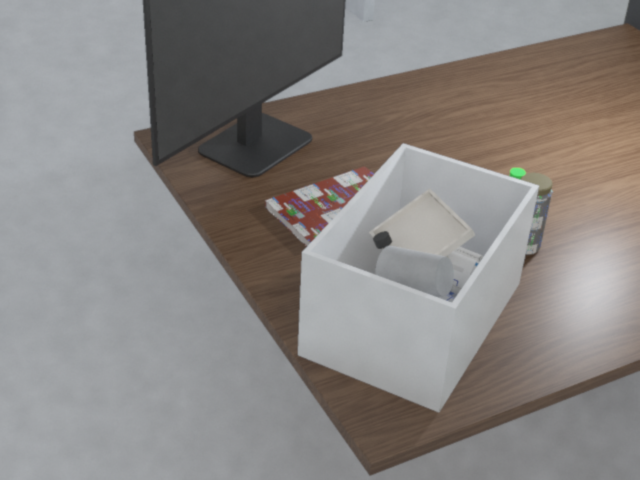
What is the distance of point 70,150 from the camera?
3.677 m

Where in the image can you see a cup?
[416,270]

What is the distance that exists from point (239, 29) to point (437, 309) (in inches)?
31.60

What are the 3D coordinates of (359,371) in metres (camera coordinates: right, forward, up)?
(0.065, 1.732, -0.216)

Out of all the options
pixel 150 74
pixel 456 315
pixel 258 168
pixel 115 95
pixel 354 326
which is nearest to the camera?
pixel 456 315

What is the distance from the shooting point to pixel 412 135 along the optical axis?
2.371m

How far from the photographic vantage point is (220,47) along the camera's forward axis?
2.061 m

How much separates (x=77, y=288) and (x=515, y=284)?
1.574m

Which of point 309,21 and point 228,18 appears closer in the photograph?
point 228,18

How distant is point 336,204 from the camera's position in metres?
2.113

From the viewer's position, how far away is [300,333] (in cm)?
175.3

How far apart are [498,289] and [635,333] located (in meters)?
0.272

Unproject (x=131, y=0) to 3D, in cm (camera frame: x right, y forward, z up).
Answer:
(-83.6, 467.3, 106.3)

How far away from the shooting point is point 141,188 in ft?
11.515

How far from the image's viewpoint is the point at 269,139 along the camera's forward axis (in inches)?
91.06

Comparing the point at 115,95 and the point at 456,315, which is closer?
the point at 456,315

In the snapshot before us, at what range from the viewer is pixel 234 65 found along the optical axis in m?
2.121

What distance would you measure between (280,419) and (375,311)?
1.136 meters
